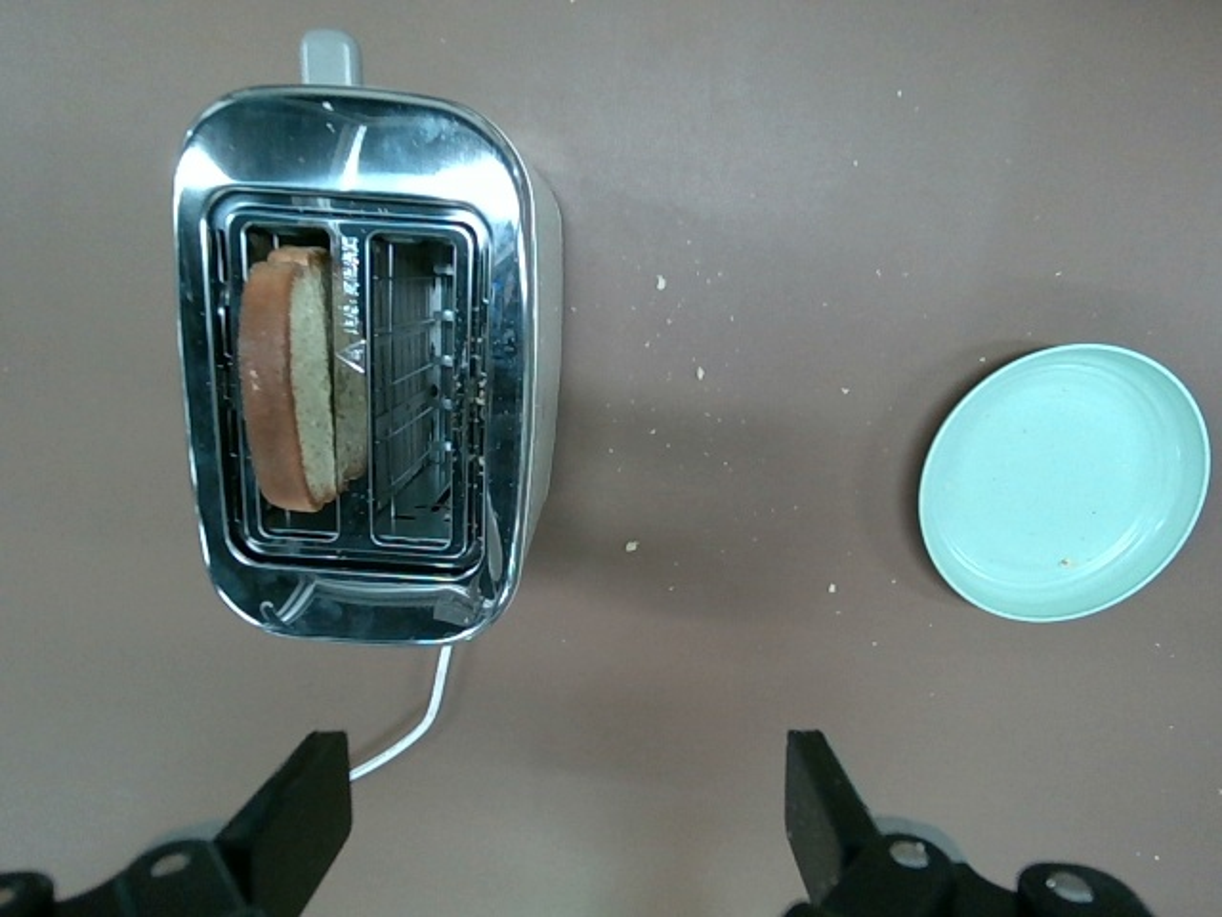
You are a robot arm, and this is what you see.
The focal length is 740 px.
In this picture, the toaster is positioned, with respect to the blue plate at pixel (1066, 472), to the left.
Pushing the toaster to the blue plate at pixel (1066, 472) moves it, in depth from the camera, farther
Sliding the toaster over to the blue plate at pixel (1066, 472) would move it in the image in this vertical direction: down.
